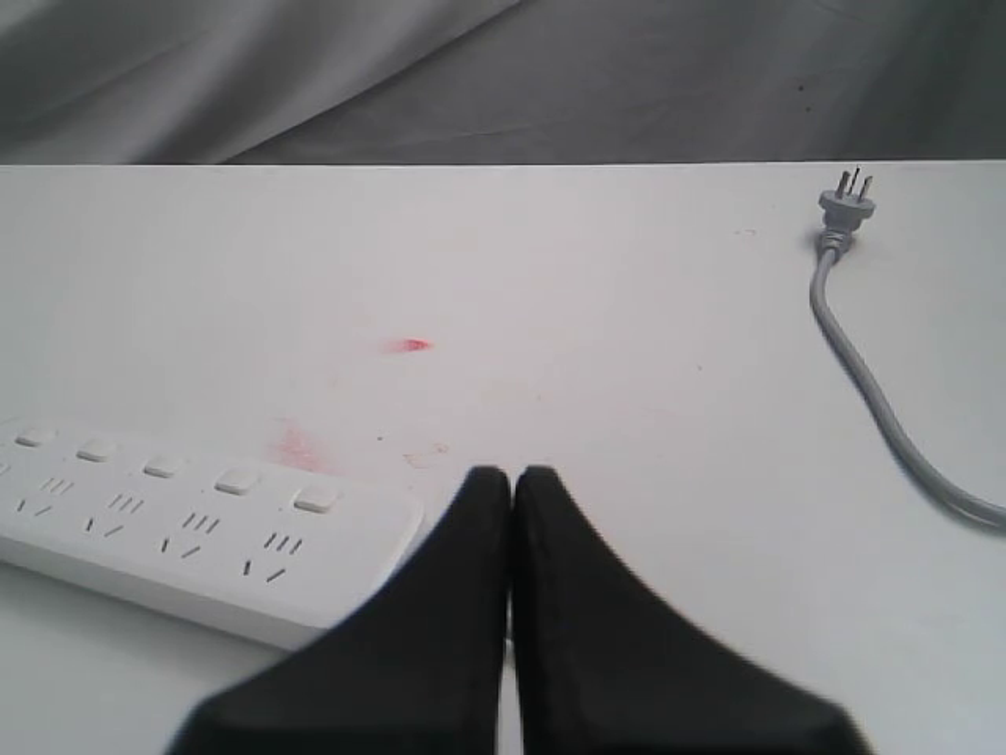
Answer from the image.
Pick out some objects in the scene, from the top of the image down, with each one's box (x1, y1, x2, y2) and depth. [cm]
- gray power plug cable: [810, 168, 1006, 530]; 50.9 cm
- white power strip: [0, 420, 423, 648]; 31.2 cm

